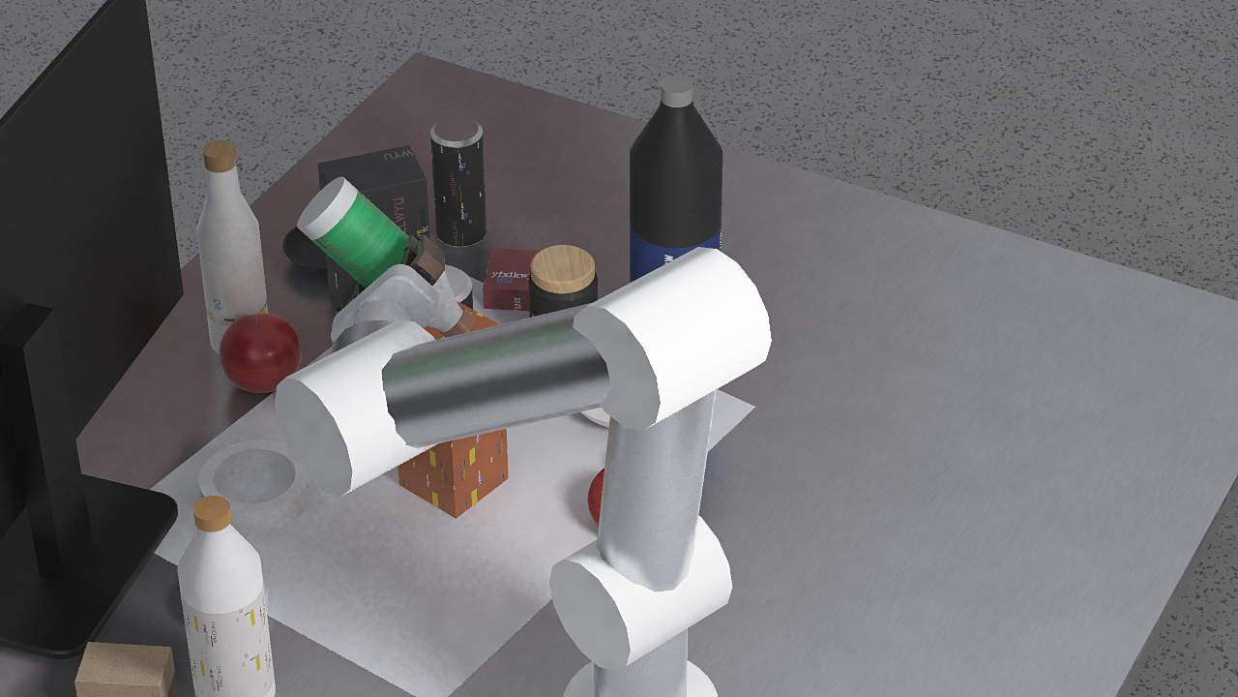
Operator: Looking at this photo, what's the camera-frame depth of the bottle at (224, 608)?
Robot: 2.30 m
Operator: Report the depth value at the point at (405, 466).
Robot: 2.59 m
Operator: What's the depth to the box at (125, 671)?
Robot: 2.38 m
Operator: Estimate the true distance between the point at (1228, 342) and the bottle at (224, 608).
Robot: 1.07 m
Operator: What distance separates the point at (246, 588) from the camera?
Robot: 2.30 m
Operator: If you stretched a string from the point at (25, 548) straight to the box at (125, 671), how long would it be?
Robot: 0.21 m
